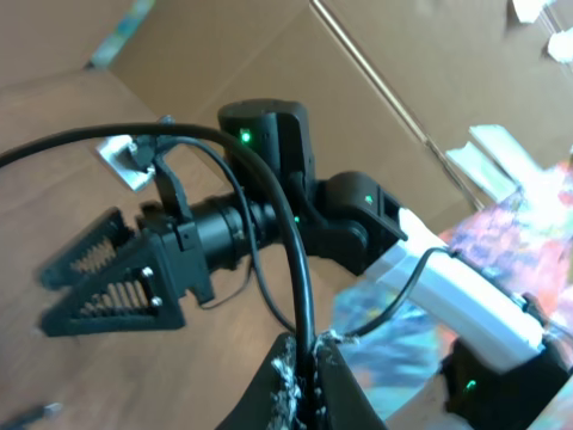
**Is distance camera to point (35, 294) smaller than 21cm? Return a boolean.**
false

**closest to cam between point (503, 323) and point (541, 301)?**
point (503, 323)

**How far is point (447, 271) from me, looking through this camera?**
32.4cm

**closer one? point (137, 342) / point (82, 84)**
point (137, 342)

